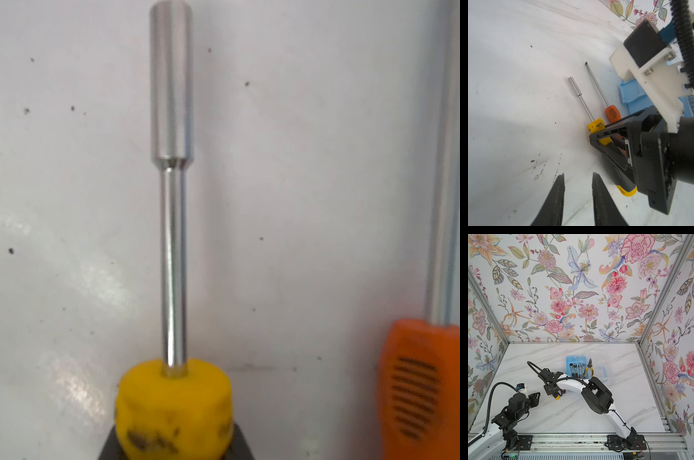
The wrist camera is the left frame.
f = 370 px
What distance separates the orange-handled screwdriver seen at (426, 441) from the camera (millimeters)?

90

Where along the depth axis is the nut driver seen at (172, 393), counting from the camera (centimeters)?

7.5

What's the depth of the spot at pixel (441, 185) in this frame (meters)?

0.105

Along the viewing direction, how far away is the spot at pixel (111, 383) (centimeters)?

10.2

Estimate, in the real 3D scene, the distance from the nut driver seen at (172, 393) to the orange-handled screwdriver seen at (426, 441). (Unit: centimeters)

5.8

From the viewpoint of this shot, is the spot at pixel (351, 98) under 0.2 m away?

yes

